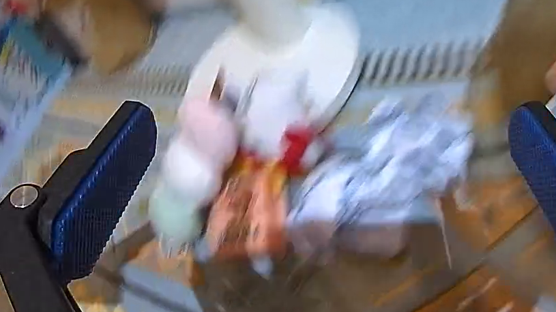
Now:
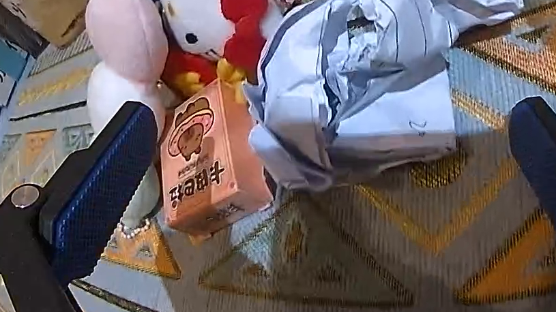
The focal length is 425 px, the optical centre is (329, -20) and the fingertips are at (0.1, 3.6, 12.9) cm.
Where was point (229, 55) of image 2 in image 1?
[277, 163]
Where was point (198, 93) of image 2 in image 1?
[248, 178]
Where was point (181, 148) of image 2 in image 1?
[229, 208]
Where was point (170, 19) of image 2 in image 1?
[242, 133]
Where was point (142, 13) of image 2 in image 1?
[226, 129]
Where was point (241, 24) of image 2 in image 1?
[291, 149]
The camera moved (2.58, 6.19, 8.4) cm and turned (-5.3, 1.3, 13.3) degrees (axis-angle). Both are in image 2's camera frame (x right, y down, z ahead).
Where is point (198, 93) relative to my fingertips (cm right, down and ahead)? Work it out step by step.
Match in image 1: (248, 178)
Lens distortion: large, but it has little effect on this depth
With the camera's turn undone = (248, 178) rotated by (5.3, -1.3, -13.3) degrees = (283, 147)
Shift in x = 283 − 198 = 85 px
Pixels from centre = 283 − 329 = -46 px
Depth = (focal length × move right − pixels from centre × move ahead) ÷ shift = (425 × 2.58 − (-46) × 8.4) ÷ 85 = (1096.5 − (-386.4)) ÷ 85 = 1482.9 ÷ 85 = 17.4 cm
Right of the camera ≈ -5.8 cm
Down from the camera ≈ 5.0 cm
Offset = (right, down, depth) − fingertips = (-5.8, 5.0, 17.4) − (0.1, 3.6, 12.9) = (-5.9, 1.4, 4.5) cm
Would the fingertips close on that exact spot? no
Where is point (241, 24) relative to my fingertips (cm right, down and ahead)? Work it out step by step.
Match in image 1: (291, 149)
Lens distortion: too large to triangulate
Depth by eye ≈ 15.0 cm
Right of the camera = (x − centre x) × depth ÷ focal length = (241 − 329) × 15.0 ÷ 425 = -3.1 cm
Down from the camera = (y − centre y) × depth ÷ focal length = (24 − (-20)) × 15.0 ÷ 425 = 1.6 cm
Offset = (right, down, depth) − fingertips = (-3.1, 1.6, 15.0) − (0.1, 3.6, 12.9) = (-3.2, -2.0, 2.1) cm
Would the fingertips close on that exact spot? no
